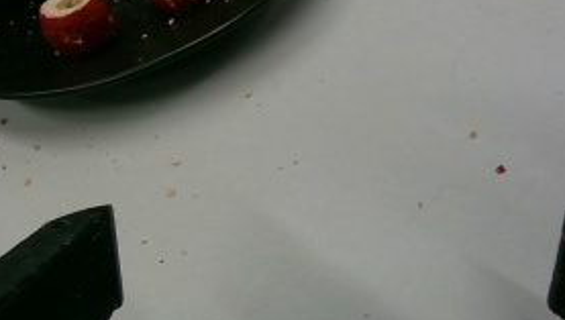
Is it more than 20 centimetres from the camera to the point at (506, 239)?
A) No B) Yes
A

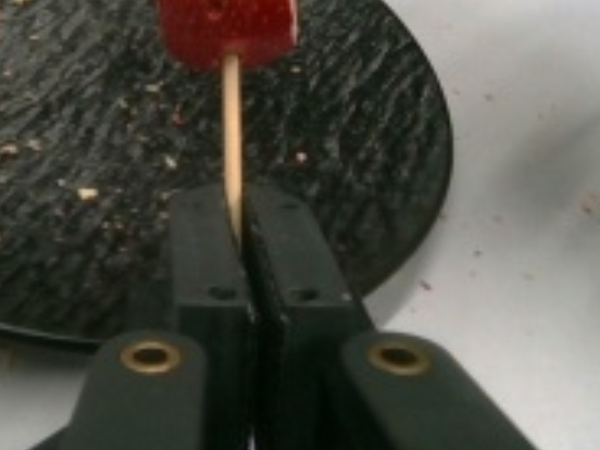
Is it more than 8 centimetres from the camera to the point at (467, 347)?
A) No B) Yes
B

